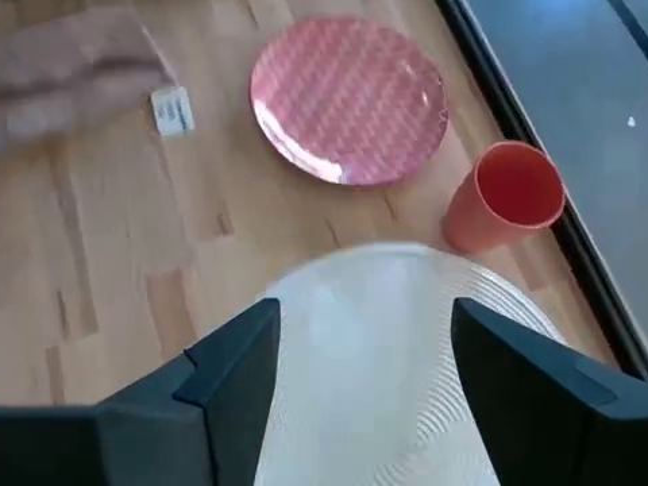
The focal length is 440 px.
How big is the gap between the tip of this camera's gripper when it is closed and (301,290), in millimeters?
297

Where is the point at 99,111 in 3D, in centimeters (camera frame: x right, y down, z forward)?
(-22.4, -13.1, 43.7)

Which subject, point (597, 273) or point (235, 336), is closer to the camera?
point (235, 336)

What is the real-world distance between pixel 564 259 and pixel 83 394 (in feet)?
1.53

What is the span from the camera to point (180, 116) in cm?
44.8

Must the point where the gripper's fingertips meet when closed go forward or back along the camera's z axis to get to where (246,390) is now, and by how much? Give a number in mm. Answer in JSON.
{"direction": "back", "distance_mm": 34}

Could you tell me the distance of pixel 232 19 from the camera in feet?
1.64

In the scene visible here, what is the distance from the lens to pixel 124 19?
47.7 centimetres

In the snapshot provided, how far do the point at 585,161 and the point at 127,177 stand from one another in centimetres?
157.6

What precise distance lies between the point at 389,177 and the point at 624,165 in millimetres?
1501

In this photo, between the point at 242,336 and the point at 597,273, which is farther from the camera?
the point at 597,273

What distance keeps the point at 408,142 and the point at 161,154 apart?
0.827 feet

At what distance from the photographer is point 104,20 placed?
0.47 m

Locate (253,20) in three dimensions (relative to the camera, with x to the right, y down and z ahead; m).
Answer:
(-0.081, -0.256, 0.503)

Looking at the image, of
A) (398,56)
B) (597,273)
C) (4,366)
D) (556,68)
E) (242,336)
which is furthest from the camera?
(556,68)

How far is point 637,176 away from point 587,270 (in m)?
1.40

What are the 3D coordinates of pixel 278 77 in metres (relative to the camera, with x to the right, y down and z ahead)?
(-0.048, -0.178, 0.471)

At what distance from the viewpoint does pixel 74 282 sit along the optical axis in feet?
1.25

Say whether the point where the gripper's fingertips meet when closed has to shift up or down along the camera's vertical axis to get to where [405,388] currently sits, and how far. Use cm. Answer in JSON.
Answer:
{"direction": "down", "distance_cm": 11.0}

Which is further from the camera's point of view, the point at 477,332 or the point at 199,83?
the point at 199,83

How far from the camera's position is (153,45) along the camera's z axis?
0.47 meters

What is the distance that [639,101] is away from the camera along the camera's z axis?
64.93 inches

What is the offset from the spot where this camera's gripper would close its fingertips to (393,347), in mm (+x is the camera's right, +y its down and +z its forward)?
(51, 76, 288)

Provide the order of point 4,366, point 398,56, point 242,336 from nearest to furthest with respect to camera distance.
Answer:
point 242,336, point 4,366, point 398,56

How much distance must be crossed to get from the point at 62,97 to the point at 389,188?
0.34 meters

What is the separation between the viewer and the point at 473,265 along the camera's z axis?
0.43 metres

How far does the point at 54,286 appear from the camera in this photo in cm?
37.6
